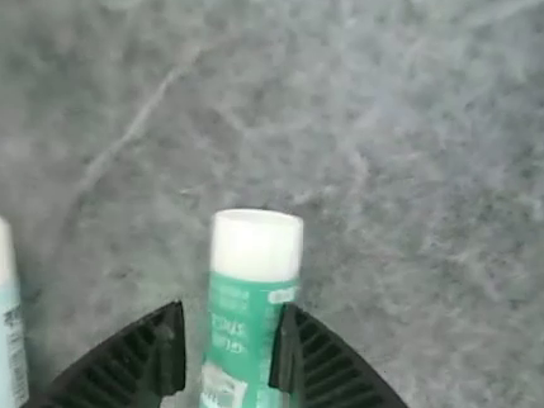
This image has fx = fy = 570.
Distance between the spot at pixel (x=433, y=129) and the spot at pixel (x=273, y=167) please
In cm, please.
3.9
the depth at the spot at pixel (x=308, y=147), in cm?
13.6
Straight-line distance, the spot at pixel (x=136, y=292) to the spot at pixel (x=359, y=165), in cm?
6.2
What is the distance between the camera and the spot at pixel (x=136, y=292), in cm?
13.5
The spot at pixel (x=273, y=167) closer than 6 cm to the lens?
No
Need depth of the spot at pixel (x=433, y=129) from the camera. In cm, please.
13.9
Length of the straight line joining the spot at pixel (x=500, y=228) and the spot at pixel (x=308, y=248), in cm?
4.8
